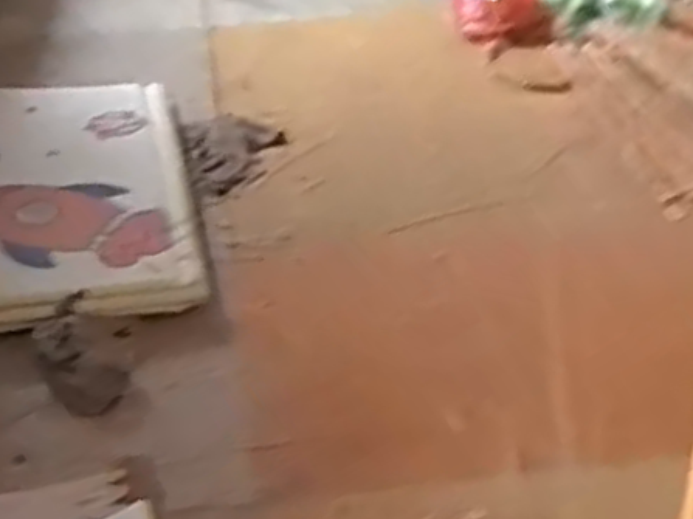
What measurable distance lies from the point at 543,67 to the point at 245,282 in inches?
37.99

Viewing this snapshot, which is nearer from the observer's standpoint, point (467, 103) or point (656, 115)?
point (656, 115)

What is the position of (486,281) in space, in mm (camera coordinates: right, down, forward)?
(217, 34, 1666)

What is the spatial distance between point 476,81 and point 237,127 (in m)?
0.572

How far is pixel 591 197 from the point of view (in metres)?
1.873

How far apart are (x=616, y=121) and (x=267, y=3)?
3.391 ft

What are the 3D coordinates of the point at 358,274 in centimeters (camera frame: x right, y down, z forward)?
(2.0, 2.5, 170.2)

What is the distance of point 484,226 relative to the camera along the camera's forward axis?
5.955 feet

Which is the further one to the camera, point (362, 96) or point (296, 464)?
point (362, 96)

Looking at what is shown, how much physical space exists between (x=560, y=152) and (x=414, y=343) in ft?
2.117

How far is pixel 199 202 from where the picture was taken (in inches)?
72.90

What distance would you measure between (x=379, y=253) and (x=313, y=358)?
294mm

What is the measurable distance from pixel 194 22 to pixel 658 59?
1.131 metres

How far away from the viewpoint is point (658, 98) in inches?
81.94

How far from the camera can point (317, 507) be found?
1.270 m

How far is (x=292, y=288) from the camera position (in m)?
1.685

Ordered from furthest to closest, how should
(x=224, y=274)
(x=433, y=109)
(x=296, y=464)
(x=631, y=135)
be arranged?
(x=433, y=109), (x=631, y=135), (x=224, y=274), (x=296, y=464)

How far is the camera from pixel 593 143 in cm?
203.0

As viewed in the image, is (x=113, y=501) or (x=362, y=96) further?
(x=362, y=96)

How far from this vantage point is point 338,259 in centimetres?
174.3

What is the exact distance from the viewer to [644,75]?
7.018 ft

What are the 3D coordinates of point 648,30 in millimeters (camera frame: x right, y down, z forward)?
(649, -493, 2310)

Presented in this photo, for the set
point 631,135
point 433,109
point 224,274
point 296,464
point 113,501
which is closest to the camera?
point 113,501
